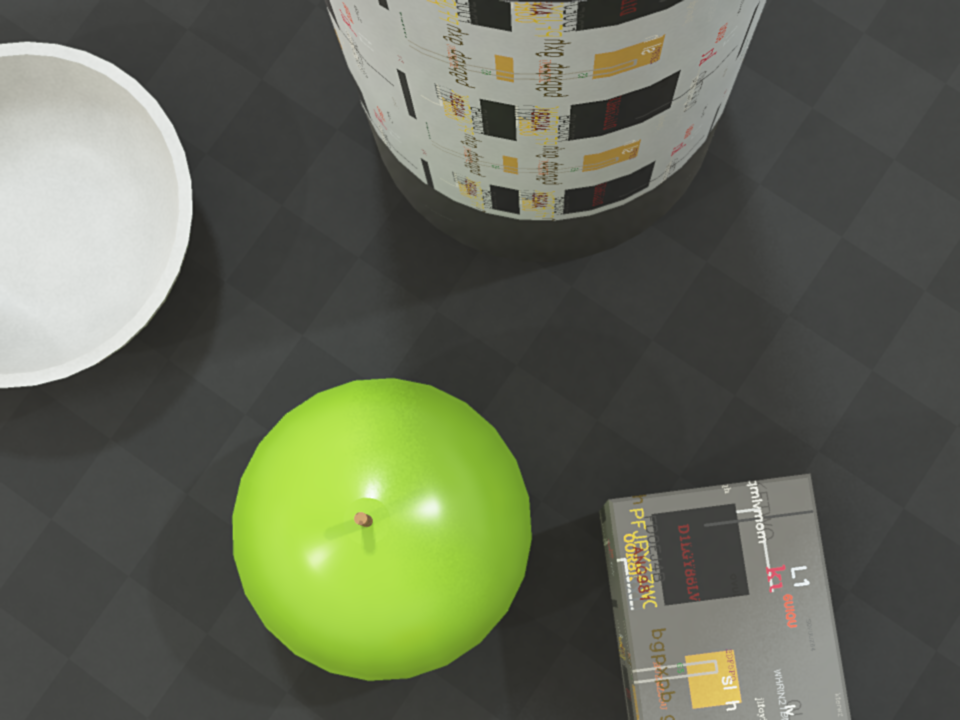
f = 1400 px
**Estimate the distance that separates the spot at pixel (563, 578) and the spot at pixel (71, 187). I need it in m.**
0.156 metres

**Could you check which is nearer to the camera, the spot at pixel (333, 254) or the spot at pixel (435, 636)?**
the spot at pixel (435, 636)

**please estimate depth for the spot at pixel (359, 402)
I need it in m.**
0.291 metres

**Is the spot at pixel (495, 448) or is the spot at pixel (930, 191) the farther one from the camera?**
the spot at pixel (930, 191)

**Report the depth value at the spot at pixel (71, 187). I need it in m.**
0.350 metres

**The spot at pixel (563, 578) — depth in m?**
0.333 metres

